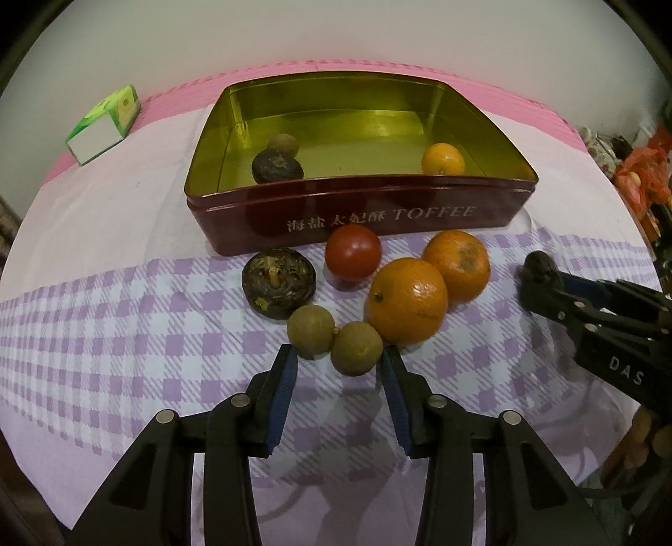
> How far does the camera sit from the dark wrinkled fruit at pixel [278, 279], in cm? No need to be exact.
12 centimetres
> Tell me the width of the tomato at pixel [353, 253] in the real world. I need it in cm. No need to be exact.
3 centimetres
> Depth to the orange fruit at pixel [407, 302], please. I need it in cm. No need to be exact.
11 centimetres
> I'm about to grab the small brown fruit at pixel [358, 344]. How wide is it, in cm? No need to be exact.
2 centimetres
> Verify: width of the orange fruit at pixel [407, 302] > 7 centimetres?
no
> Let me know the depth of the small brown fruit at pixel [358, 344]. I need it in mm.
111 millimetres
